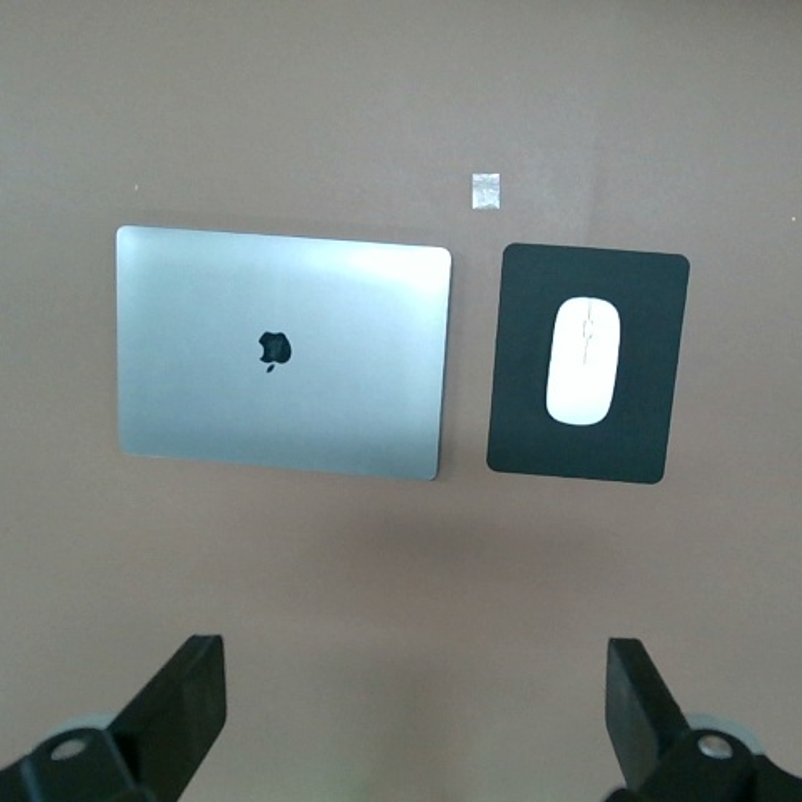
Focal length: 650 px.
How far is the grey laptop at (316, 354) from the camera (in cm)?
60.4
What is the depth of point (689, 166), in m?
0.549
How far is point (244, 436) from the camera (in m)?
0.605
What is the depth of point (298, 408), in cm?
59.7
